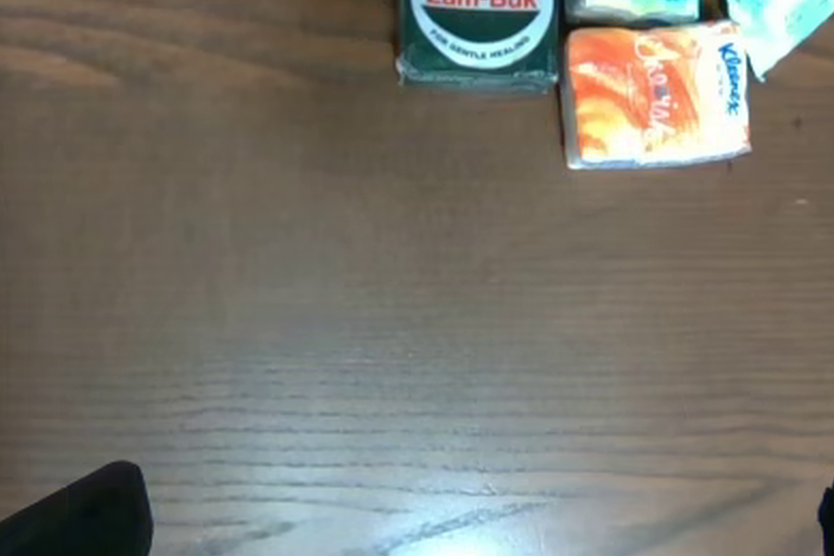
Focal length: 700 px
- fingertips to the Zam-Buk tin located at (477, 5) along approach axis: 214 millimetres
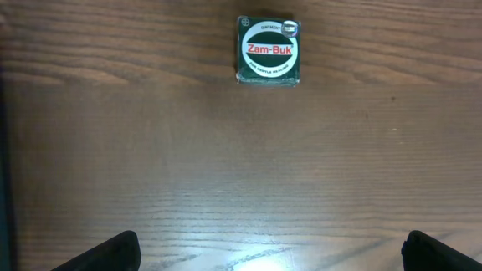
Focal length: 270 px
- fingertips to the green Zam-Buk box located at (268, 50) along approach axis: 216 millimetres
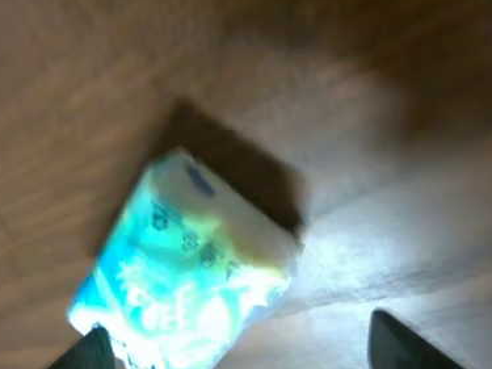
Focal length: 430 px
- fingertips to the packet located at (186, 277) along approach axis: 27 millimetres
